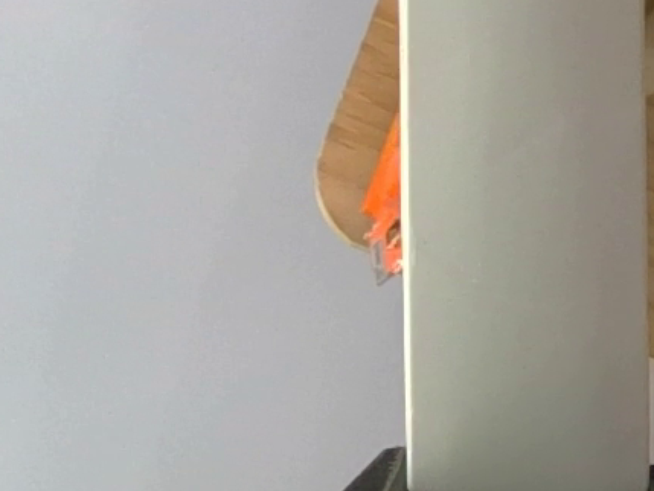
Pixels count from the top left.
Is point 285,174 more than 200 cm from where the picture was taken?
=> no
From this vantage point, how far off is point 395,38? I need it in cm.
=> 45.2 cm
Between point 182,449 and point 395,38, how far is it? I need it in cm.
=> 40.3 cm
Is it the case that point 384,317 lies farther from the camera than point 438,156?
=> yes
